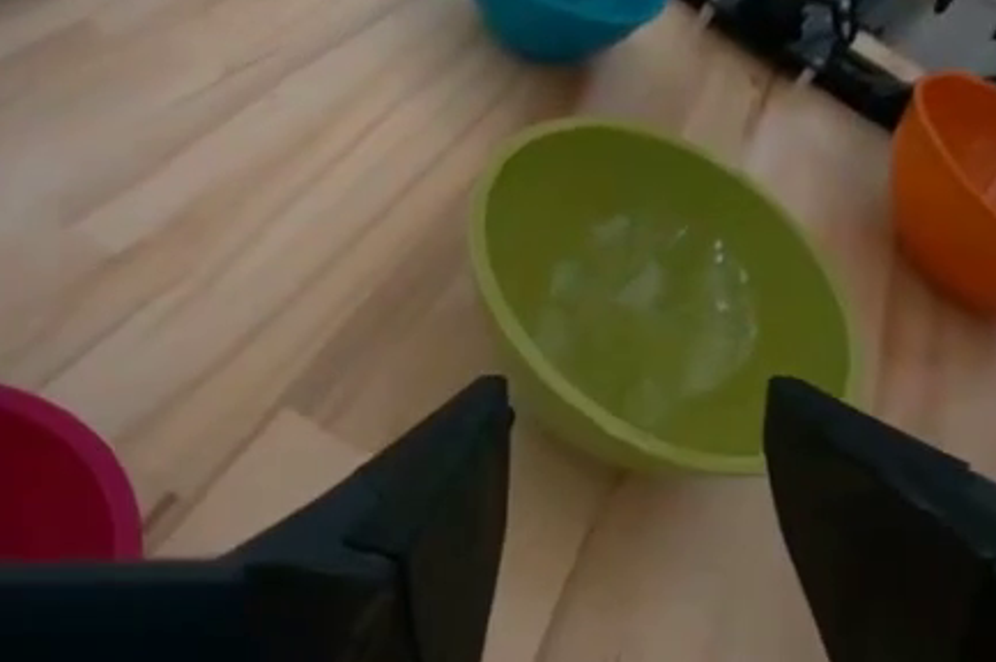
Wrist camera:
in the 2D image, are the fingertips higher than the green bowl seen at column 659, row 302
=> nope
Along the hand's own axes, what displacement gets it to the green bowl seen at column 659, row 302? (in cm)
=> right: 3.0, down: 8.7 and forward: 27.0
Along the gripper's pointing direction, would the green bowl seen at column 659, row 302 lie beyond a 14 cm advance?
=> yep
